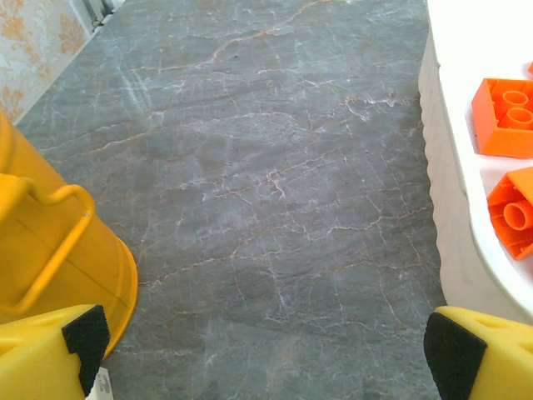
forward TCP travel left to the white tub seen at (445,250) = 2 in
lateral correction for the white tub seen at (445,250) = Right
